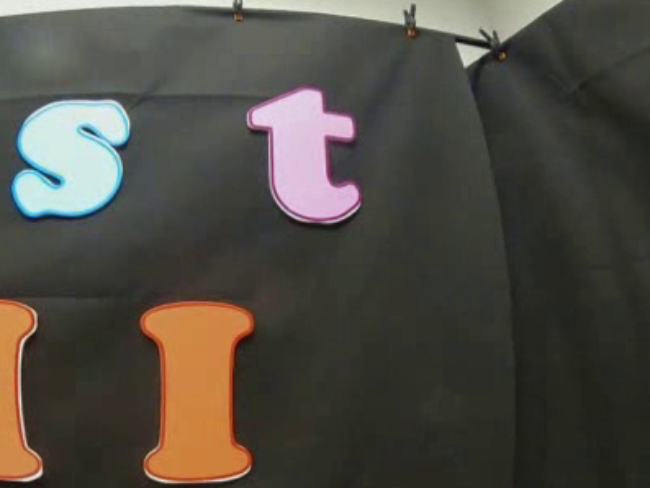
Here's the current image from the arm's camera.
nearer of the point at [69, 67] and the point at [334, 51]: point at [69, 67]
depth of the point at [30, 485] (cm): 61.5
the point at [113, 33] depth estimate (cm): 87.2
the point at [100, 203] z distance from camera (cm): 77.2
distance from camera to the point at [644, 103] (cm): 77.2
the point at [644, 103] distance from the point at [30, 485] (cm): 123.7
the point at [285, 415] distance from lens (cm): 77.3
